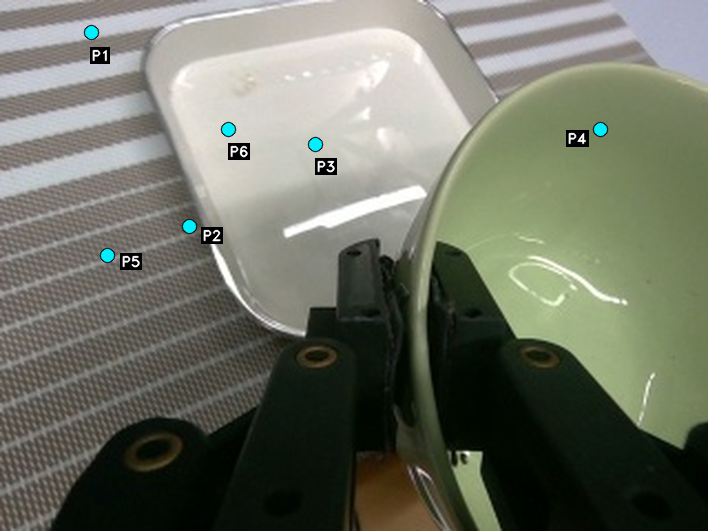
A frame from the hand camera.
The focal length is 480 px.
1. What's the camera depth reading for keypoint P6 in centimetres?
~21.0 cm
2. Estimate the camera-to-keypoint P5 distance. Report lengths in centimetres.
~18.0 cm
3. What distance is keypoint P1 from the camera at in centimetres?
~21.5 cm
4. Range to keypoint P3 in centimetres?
~21.8 cm
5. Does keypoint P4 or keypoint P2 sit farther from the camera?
keypoint P2
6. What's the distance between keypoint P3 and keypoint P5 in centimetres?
~9.8 cm
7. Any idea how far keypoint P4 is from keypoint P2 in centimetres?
~14.8 cm
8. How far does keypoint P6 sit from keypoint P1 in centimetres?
~7.8 cm
